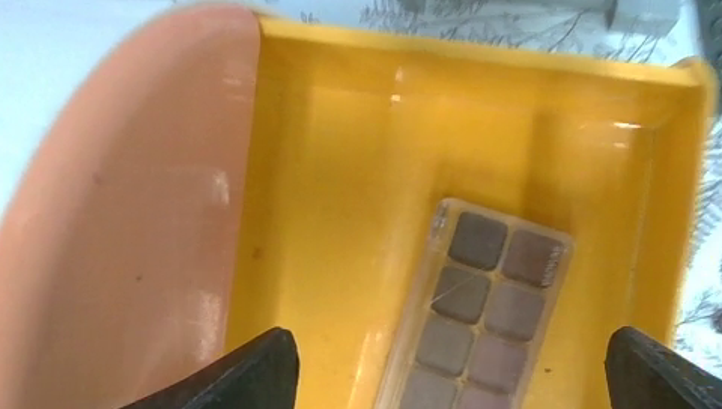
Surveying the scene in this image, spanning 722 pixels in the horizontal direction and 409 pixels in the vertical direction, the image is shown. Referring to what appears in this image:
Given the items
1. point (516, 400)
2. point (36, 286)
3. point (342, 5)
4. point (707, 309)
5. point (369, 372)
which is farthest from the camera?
point (342, 5)

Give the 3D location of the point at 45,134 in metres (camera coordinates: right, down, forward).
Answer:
(-0.057, -0.012, 0.129)

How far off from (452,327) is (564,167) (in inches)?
2.86

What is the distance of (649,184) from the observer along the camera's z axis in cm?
22.3

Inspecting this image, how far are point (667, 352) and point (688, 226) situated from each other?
0.06 metres

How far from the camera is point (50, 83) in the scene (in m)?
0.14

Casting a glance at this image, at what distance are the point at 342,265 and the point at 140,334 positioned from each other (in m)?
0.12

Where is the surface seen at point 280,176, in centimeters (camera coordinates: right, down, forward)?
(-3.1, -1.0, 26.6)

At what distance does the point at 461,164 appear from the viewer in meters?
0.25

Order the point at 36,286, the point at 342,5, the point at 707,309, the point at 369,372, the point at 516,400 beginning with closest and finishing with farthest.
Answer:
the point at 36,286
the point at 516,400
the point at 369,372
the point at 707,309
the point at 342,5

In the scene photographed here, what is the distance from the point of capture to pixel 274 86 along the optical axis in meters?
0.26

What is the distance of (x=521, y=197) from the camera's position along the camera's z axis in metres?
0.24

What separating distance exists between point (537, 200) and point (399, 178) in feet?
0.18

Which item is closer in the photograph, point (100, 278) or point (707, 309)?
point (100, 278)

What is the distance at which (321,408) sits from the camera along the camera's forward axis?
10.27 inches

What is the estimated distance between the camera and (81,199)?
0.13 metres

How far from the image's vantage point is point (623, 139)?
229 millimetres

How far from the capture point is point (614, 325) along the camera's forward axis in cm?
22.8

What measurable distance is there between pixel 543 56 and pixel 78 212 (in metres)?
0.12

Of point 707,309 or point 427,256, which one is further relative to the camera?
point 707,309

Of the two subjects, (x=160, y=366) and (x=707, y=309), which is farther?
(x=707, y=309)

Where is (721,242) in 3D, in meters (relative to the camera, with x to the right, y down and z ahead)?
(0.183, 0.019, 0.308)

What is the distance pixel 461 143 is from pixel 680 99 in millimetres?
89
